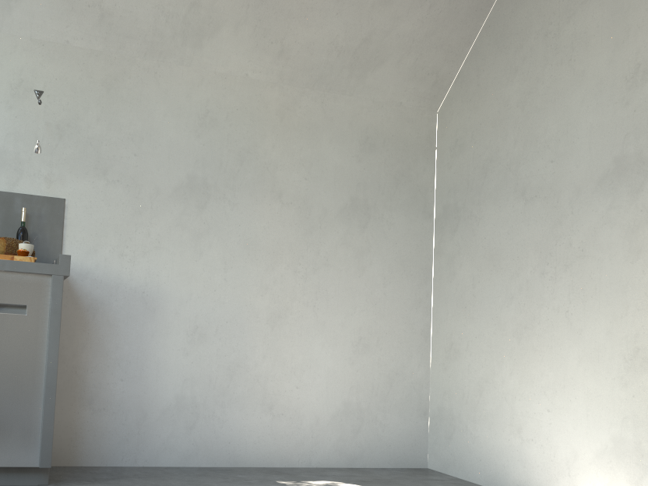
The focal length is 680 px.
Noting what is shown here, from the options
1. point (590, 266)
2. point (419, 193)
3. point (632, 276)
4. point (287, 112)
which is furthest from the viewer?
point (419, 193)

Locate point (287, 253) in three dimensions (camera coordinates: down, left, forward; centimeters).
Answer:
(7, 22, 423)

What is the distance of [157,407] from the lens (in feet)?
12.3

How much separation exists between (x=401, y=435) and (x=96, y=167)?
2519 mm

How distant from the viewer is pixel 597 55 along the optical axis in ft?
12.1

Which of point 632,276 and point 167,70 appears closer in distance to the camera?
point 632,276

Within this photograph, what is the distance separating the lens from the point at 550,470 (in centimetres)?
361

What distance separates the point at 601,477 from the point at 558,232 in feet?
3.99

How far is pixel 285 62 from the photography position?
427 cm

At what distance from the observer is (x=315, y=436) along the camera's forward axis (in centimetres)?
416

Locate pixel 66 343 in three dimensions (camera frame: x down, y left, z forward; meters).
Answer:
(0.55, 1.41, 3.56)

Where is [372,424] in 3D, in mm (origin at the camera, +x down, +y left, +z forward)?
(1146, -295, 4346)

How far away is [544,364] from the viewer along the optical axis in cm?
374

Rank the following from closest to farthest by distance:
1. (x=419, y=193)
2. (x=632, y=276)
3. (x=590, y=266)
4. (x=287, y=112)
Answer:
(x=632, y=276) < (x=590, y=266) < (x=287, y=112) < (x=419, y=193)

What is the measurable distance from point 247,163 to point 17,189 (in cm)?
137

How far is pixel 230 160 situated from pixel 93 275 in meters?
1.09

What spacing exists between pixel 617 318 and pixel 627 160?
0.73 meters

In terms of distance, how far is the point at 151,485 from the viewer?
3208mm

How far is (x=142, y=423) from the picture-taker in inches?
145

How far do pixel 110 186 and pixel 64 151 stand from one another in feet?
1.05

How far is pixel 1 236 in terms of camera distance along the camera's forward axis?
347 cm

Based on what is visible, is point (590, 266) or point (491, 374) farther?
point (491, 374)
